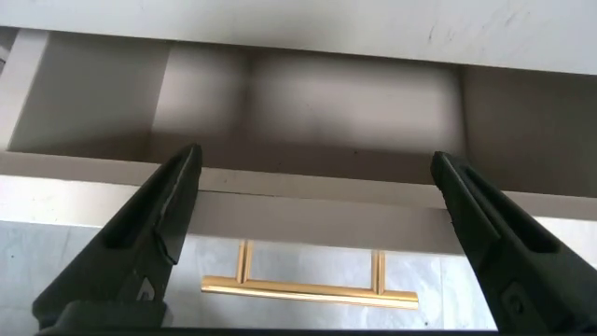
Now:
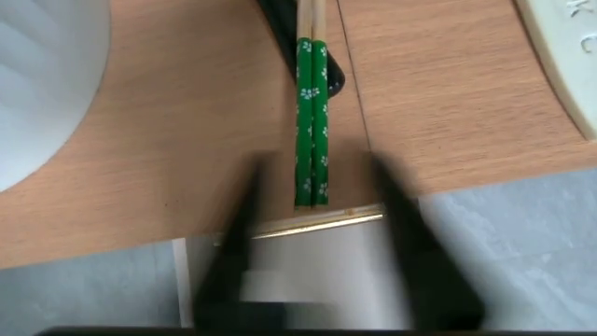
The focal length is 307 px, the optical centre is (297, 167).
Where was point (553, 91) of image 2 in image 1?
out of view
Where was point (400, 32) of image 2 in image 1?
out of view
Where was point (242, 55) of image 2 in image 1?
out of view
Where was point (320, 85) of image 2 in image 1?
out of view
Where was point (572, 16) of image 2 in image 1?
out of view
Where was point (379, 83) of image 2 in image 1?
out of view
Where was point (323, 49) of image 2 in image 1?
out of view
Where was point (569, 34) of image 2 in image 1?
out of view
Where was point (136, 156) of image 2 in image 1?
out of view
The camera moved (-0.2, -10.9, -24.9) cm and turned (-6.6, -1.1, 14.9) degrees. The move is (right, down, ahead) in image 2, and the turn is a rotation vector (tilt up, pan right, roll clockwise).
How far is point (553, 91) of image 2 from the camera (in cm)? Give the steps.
Match in image 1: out of view, so can't triangulate
Depth ≈ 15.5 cm
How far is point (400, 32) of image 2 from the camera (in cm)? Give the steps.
Match in image 1: out of view, so can't triangulate
Depth ≈ 16.5 cm
